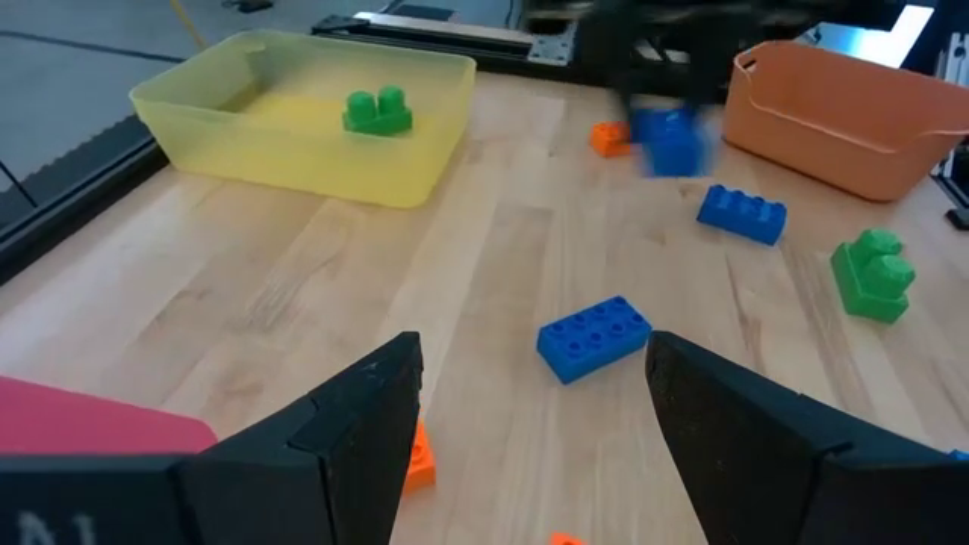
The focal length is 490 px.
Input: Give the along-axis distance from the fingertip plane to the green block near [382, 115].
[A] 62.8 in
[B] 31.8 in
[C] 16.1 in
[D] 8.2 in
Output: C
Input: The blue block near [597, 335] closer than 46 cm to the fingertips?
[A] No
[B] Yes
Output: B
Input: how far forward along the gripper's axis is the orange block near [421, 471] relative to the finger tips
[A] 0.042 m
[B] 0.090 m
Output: B
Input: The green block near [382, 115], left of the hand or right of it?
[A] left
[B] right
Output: A
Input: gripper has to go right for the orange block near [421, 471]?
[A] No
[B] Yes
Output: A
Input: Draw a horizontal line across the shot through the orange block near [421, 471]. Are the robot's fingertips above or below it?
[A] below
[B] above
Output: B
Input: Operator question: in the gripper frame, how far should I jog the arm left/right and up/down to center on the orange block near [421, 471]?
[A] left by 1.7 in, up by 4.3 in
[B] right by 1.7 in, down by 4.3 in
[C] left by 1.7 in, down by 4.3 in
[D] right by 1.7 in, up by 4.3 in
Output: C
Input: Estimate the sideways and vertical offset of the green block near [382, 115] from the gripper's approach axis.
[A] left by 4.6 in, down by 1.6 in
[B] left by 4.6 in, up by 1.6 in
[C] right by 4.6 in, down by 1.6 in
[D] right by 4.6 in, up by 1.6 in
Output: B
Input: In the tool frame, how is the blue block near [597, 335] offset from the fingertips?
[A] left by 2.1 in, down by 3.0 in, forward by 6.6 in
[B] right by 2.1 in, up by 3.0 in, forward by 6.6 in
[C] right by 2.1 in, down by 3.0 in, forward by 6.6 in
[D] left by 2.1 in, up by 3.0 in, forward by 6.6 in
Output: C
